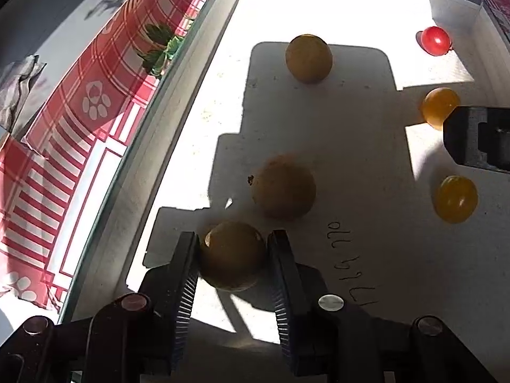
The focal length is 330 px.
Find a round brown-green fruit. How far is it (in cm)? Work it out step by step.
Position in the image: (231, 259)
Edge pixels: (227, 290), (238, 221)
Size in pixels = √((238 − 227)² + (290 − 221)²) = 70 px
True size ≈ 2.4 cm
Depth = focal length × true size / size in pixels = 330 × 2.4 / 70 = 11.3 cm
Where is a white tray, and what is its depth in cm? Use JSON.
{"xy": [494, 276], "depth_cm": 11.3}
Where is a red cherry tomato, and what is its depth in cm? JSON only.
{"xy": [435, 41], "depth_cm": 18.0}
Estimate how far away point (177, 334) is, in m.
0.072
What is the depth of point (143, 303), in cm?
7.6
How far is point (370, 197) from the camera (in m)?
0.139
